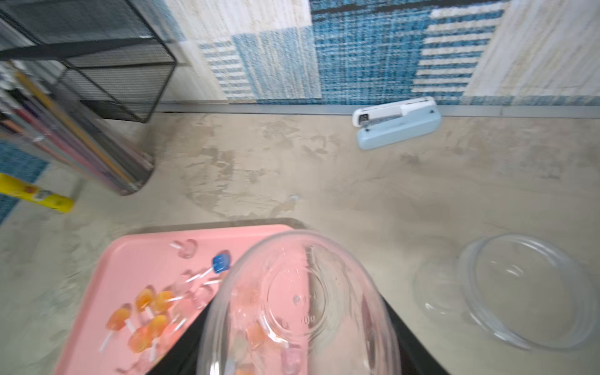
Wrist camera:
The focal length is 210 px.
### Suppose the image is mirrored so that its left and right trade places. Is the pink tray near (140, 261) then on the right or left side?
Right.

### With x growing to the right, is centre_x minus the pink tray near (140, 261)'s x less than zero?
No.

